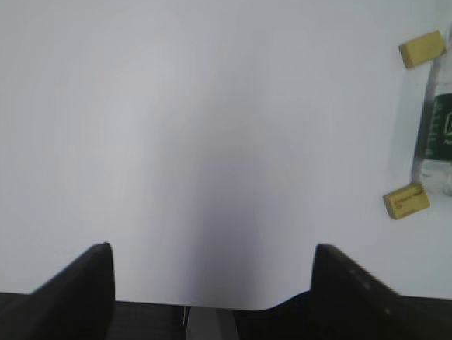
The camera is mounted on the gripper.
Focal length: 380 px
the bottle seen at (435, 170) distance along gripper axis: 19.1 centimeters
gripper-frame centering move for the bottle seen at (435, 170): 18.4 centimeters right / 4.0 centimeters down
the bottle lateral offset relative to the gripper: 18.4 centimeters right
